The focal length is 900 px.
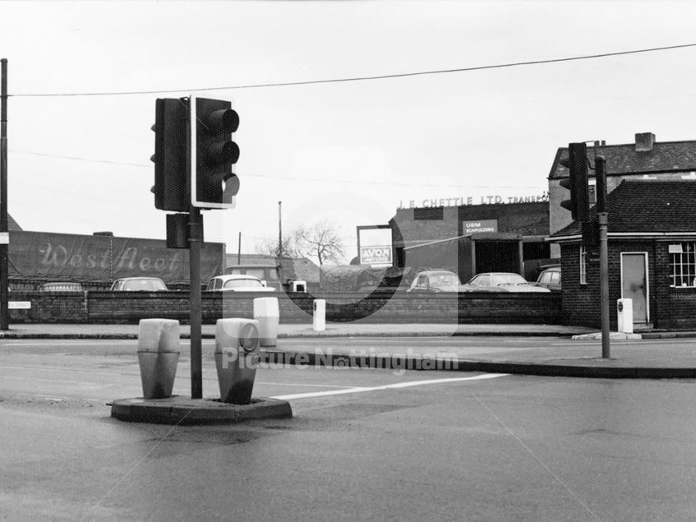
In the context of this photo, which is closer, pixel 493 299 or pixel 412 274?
pixel 493 299

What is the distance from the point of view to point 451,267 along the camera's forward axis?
4896cm

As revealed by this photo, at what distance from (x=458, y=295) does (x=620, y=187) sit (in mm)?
6521

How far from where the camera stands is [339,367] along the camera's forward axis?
15671 mm

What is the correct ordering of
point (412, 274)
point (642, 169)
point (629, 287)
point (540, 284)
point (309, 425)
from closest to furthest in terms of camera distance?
point (309, 425)
point (629, 287)
point (540, 284)
point (412, 274)
point (642, 169)

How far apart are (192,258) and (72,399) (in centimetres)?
280

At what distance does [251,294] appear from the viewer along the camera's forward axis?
30723mm

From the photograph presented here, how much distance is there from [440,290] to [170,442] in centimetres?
2485

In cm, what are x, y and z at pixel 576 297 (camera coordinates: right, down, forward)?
(739, 120, 2927)

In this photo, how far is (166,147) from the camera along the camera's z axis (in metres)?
9.37

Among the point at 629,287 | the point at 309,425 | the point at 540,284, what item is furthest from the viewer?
the point at 540,284

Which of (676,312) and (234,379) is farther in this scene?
(676,312)

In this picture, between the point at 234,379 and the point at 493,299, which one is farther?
the point at 493,299

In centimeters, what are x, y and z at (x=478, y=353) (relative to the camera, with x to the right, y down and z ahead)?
(238, 169, 1646)

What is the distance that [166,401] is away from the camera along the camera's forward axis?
372 inches

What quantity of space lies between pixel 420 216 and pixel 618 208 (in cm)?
5110

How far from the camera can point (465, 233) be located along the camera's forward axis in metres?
78.5

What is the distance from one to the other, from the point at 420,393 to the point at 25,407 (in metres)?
4.71

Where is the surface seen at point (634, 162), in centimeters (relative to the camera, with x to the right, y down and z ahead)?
(1886, -649, 5957)

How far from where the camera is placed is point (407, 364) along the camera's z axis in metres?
15.5

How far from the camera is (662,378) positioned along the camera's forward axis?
1284 centimetres

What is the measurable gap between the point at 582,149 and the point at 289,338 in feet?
38.3

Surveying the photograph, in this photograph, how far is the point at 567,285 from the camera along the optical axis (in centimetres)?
2978
